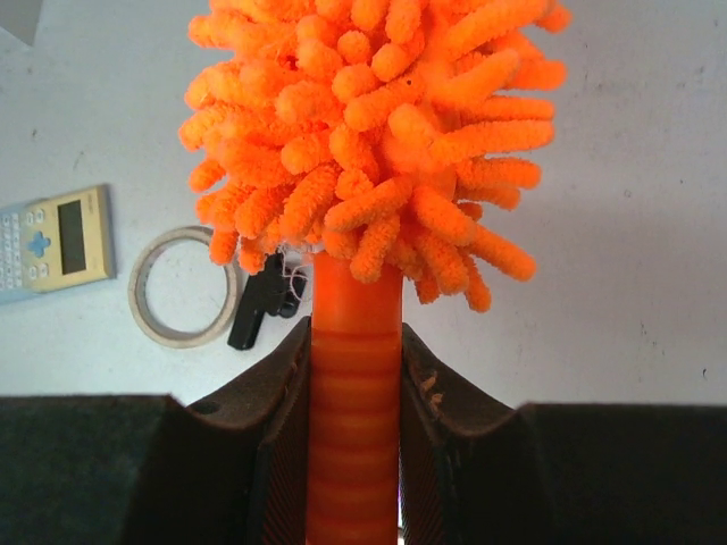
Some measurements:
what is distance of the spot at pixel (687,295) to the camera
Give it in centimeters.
28 centimeters

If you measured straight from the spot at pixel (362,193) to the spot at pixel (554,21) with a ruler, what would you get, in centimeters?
7 centimeters

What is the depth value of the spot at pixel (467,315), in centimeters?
31 centimeters

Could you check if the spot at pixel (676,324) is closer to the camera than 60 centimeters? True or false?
true

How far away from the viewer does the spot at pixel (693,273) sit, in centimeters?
29 centimeters

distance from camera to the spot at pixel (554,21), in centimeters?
11 centimeters

